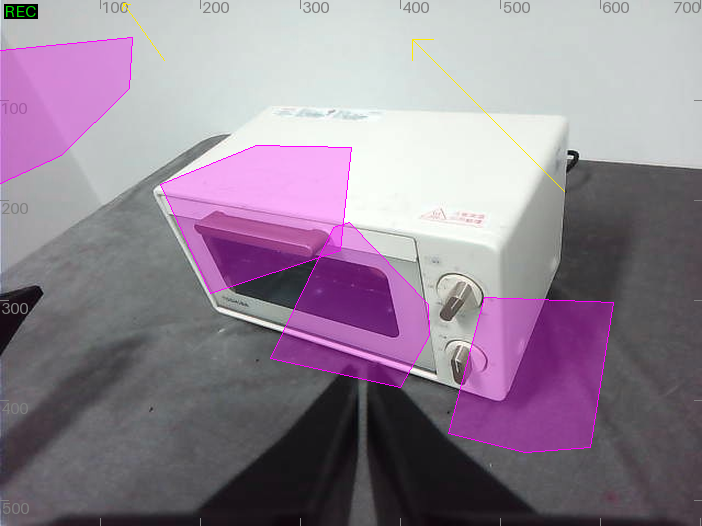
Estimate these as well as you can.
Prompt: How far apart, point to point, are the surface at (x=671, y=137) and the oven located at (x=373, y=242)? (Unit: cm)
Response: 54.9

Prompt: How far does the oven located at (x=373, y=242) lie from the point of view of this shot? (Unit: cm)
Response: 39.6

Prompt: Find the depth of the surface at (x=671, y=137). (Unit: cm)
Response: 70.0

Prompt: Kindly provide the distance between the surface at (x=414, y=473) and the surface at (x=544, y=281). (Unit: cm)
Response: 46.1

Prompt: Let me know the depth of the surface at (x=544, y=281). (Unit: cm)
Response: 50.0

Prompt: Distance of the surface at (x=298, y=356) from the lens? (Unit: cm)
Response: 56.7

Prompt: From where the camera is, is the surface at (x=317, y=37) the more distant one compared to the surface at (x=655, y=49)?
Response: yes

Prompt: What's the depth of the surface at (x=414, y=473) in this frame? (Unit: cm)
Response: 7.4

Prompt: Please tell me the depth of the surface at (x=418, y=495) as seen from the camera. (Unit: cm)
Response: 6.9

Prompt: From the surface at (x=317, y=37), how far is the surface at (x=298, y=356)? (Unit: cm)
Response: 56.6

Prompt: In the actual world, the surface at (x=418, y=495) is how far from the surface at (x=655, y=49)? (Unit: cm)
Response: 75.0

